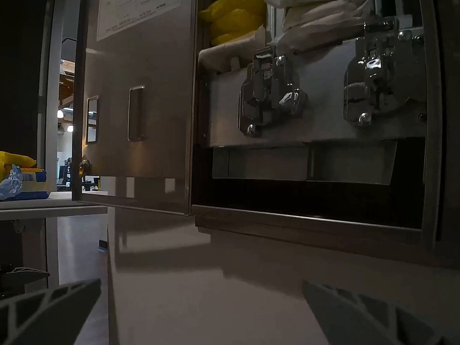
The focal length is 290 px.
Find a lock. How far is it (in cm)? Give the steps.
Pixel: (273, 96)
Opposite edges: (238, 102), (296, 75)
Size in pixels = sqrt((296 - 238)^2 + (102 - 75)^2) = 64 px
Real size: about 6.9 cm
Distance = focal length * real size / size in pixels = 290 * 6.9 / 64 = 31.3 cm
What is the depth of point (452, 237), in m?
0.241
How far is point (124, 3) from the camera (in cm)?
49.5
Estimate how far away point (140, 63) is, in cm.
47.5
